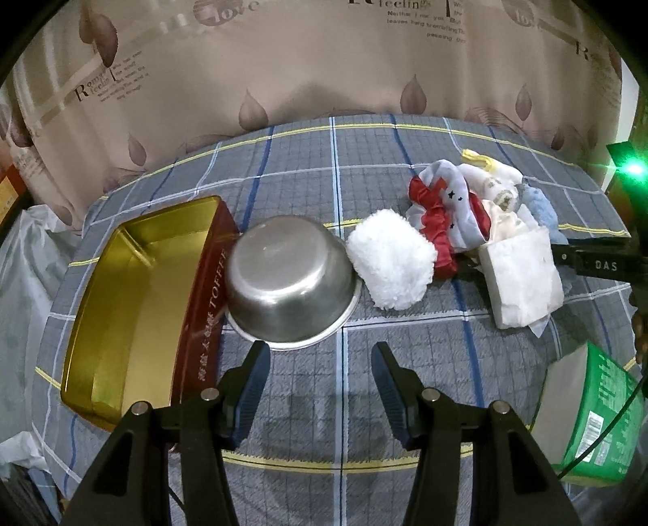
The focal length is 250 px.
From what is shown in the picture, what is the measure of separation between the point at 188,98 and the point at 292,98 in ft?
0.614

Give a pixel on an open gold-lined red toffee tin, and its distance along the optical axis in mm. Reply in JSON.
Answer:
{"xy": [138, 312], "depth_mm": 223}

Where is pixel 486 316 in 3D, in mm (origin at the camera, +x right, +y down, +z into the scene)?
(143, 32, 177)

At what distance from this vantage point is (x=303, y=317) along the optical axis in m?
0.180

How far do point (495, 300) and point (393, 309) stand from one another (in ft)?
0.284

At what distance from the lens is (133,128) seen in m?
0.330

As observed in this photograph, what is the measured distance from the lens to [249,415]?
0.253 ft

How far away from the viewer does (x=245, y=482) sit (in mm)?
131

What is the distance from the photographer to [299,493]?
12.4 cm

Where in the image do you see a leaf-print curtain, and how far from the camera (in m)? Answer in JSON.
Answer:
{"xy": [324, 69], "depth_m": 0.293}

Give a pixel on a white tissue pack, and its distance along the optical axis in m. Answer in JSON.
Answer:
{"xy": [522, 275], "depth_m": 0.145}

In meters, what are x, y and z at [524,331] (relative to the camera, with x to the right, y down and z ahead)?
(0.182, 0.047, 0.162)

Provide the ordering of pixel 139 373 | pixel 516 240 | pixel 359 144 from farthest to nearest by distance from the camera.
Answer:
1. pixel 359 144
2. pixel 139 373
3. pixel 516 240

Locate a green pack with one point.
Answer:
(599, 425)

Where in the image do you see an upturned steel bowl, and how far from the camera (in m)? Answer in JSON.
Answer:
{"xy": [290, 283], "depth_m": 0.174}

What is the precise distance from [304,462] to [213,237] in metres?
0.195

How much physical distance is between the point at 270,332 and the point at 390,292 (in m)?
0.095

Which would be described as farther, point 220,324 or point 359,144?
point 359,144

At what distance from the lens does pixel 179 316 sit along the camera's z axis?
0.215 meters

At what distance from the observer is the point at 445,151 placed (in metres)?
0.315

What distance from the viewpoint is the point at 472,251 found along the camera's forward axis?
0.175 m

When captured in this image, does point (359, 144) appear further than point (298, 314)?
Yes

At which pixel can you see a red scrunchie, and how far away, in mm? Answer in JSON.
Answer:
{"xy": [435, 227], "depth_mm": 181}
